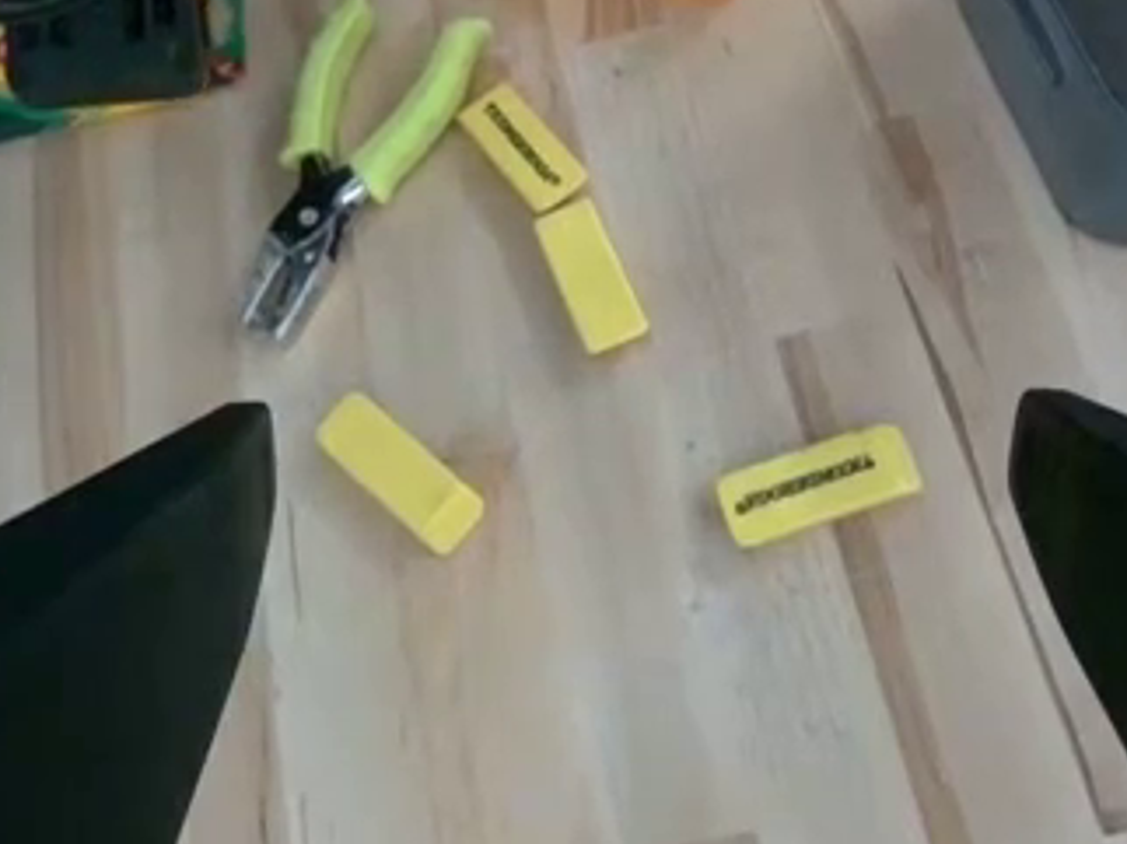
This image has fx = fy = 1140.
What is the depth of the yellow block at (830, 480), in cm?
33.2
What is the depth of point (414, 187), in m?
0.407
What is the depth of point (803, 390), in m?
0.355
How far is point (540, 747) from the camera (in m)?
0.329
